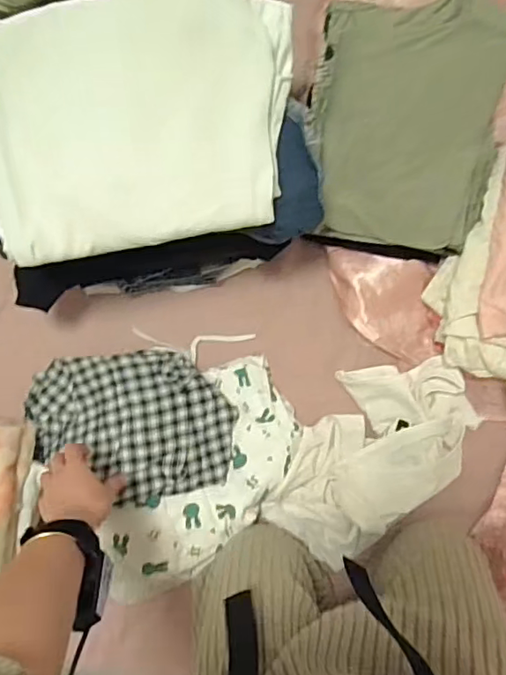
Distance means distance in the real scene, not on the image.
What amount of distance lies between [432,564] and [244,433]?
28.3 cm

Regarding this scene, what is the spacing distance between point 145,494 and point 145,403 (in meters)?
0.118

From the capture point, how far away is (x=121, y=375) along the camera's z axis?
728 mm

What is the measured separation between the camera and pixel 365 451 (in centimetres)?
73.0

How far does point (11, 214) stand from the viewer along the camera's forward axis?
0.550 metres

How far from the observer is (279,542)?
27.62 inches

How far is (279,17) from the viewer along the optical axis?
59.2 centimetres

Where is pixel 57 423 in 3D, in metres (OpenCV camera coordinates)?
(-0.269, 0.119, 0.734)

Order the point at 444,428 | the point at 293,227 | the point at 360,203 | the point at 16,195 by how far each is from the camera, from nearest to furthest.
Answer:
the point at 16,195
the point at 293,227
the point at 360,203
the point at 444,428

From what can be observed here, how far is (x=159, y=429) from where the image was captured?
0.705 m

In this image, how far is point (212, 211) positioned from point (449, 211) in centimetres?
31.4

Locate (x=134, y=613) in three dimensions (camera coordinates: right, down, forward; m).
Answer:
(-0.173, 0.403, 0.770)

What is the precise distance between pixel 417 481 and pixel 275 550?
21.8 centimetres

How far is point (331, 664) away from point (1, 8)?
0.771 metres

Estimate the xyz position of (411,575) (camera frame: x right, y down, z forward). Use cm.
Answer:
(18.7, 28.3, 64.4)

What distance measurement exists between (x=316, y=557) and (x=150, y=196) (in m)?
0.540

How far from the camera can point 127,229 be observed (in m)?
0.567

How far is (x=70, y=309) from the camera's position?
0.762 metres

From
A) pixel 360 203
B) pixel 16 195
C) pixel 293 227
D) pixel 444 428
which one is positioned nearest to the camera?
pixel 16 195

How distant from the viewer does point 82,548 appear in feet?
1.538

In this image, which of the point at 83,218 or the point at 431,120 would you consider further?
the point at 431,120

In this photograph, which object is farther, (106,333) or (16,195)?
(106,333)
